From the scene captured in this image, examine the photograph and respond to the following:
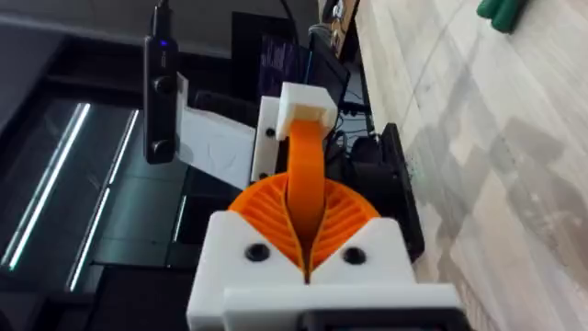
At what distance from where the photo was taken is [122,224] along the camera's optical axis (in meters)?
2.933

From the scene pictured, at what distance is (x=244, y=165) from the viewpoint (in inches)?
11.95

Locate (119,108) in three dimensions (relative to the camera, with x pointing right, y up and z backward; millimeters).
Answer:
(-1643, 482, -3095)

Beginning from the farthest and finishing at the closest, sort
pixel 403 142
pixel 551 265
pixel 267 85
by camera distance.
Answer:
pixel 267 85, pixel 403 142, pixel 551 265

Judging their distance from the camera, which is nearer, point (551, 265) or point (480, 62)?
point (551, 265)

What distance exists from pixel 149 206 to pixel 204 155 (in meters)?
3.074

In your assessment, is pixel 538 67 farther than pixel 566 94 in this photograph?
Yes

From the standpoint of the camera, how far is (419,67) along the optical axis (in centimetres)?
43.4

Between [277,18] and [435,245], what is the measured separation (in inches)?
68.24

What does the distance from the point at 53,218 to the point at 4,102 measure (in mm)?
968

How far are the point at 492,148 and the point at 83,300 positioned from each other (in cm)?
253.0

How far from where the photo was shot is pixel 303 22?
269.1 cm

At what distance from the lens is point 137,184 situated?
3145 millimetres

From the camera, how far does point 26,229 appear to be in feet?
8.338

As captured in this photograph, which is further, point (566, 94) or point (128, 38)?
point (128, 38)

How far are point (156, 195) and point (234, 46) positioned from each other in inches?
73.27

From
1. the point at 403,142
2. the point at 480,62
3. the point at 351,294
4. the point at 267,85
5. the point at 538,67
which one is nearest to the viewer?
the point at 351,294

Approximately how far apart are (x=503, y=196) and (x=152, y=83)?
31.3 cm

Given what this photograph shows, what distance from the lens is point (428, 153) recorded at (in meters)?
0.383

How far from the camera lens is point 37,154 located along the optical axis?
2.719m

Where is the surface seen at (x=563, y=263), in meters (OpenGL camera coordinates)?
(0.160, -0.062, -0.203)

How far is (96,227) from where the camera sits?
282.1 centimetres

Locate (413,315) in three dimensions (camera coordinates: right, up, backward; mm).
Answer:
(34, -47, -100)
